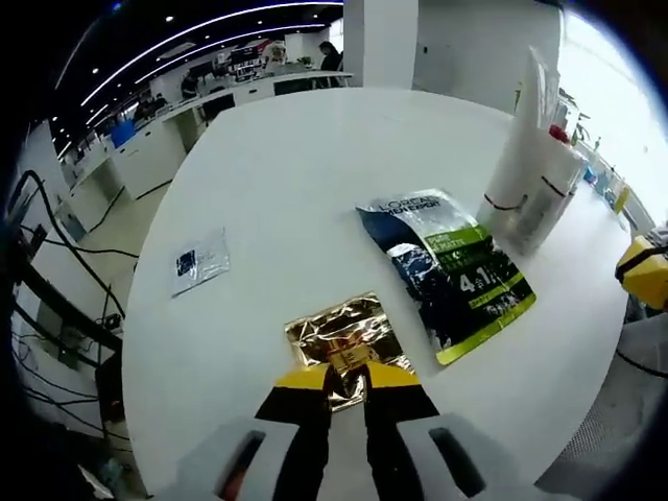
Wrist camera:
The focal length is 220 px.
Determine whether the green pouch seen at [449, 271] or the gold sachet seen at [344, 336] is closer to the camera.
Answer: The gold sachet
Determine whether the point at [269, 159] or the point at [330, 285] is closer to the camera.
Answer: The point at [330, 285]
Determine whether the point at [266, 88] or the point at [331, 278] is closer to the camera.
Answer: The point at [331, 278]
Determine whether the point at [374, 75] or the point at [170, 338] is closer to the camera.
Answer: The point at [170, 338]
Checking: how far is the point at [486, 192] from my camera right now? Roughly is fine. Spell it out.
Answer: Seventeen centimetres
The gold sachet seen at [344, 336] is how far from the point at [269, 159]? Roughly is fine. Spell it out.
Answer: Twenty-seven centimetres
